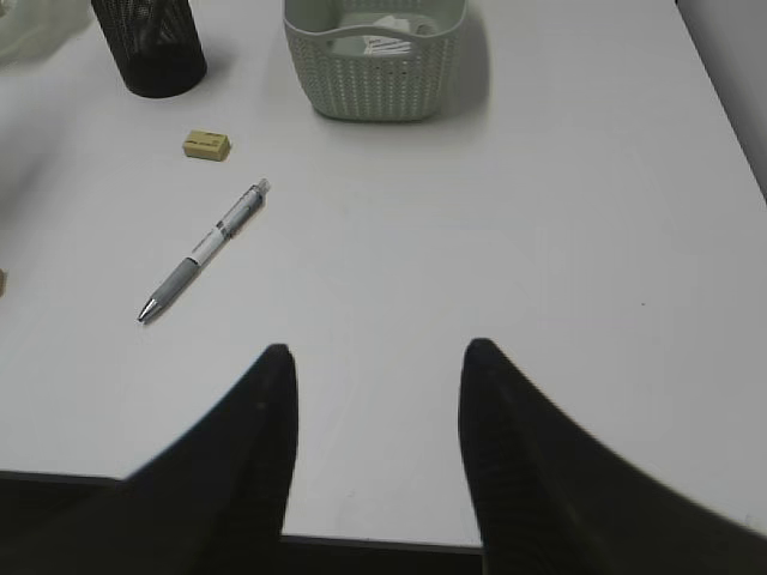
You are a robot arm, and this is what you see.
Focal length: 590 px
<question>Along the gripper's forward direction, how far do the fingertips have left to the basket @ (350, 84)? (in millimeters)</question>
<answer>Around 401 millimeters to go.</answer>
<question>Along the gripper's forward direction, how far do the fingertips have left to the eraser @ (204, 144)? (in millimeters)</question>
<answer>Around 393 millimeters to go.</answer>
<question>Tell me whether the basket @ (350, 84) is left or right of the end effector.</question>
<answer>My answer: left.</answer>
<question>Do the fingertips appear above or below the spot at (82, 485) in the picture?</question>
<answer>The fingertips appear above the spot at (82, 485) in the picture.</answer>
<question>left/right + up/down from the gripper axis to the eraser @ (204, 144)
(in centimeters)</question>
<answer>It's 13.9 centimeters to the left and 3.8 centimeters down in the gripper's frame.</answer>
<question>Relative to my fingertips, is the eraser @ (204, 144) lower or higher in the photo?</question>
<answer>The eraser @ (204, 144) is higher in the photo.</answer>
